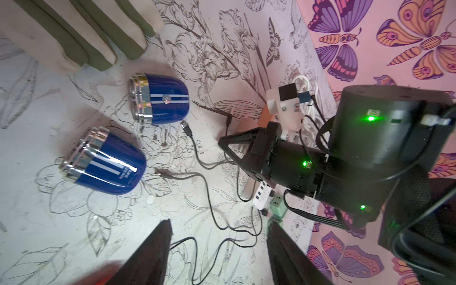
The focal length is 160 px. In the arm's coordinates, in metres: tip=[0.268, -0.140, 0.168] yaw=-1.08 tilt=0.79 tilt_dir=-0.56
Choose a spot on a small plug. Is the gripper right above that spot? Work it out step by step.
Small plug: at (184, 125)
Where the gripper would land: (142, 169)
Offset right in the picture ≈ 0.063 m
Offset up in the picture ≈ 0.054 m
Picture right, in the arm's axes = (cos(yaw), sin(yaw)) = (cos(-1.08), sin(-1.08)) = (0.471, -0.882)
Picture up, in the arm's axes = (-sin(yaw), cos(yaw)) = (0.882, 0.471)
Move = offset right * picture right + offset up * picture up = 0.063 * (0.471, -0.882) + 0.054 * (0.882, 0.471) = (0.077, -0.030) m
Target = tip + move = (0.268, -0.140) + (0.077, -0.030) = (0.345, -0.170) m
Distance to move = sqrt(0.077^2 + (-0.030)^2) = 0.083 m
Lined up (within 0.02 m)? 0.083 >= 0.02, so no
